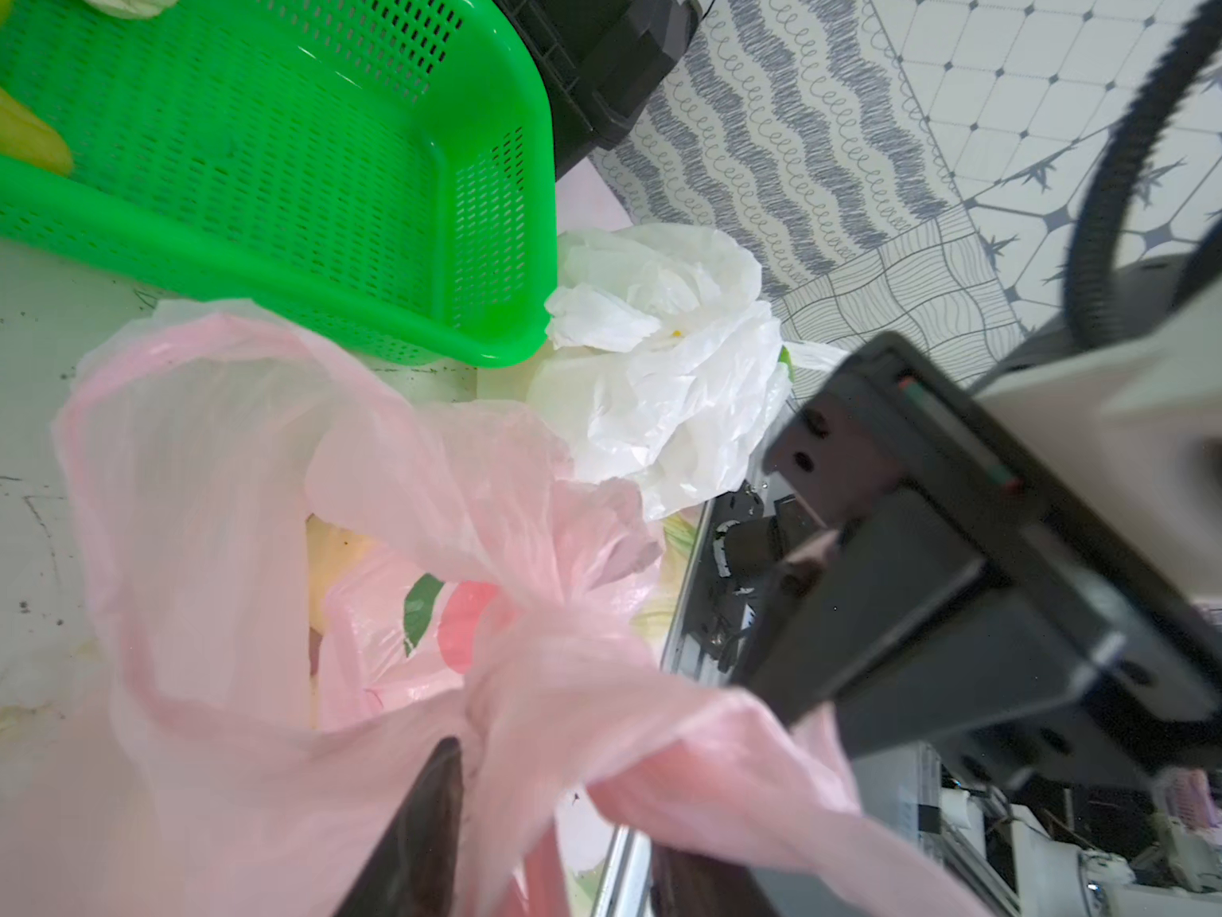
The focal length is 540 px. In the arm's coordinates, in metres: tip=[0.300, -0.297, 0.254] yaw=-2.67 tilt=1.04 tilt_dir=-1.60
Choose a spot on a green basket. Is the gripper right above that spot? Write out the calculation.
Green basket: at (309, 147)
Going straight down, the gripper lands at: (254, 723)
Gap right in the picture ≈ -0.033 m (as if seen from straight overhead; perspective puts the point's pixel right of the landing spot)
Gap up in the picture ≈ 0.334 m
Picture right, in the arm's axes = (cos(yaw), sin(yaw)) = (cos(-2.67), sin(-2.67)) = (-0.891, -0.454)
Picture up, in the arm's axes = (-sin(yaw), cos(yaw)) = (0.454, -0.891)
Move = gap right · picture right + gap up · picture up = -0.033 · (-0.891, -0.454) + 0.334 · (0.454, -0.891) = (0.181, -0.283) m
Goal = tip + move = (0.300, -0.297) + (0.181, -0.283) = (0.481, -0.580) m
Length of the move = √(0.181² + (-0.283)²) = 0.336 m
Lined up (within 0.02 m)? 0.336 ≥ 0.02, so no
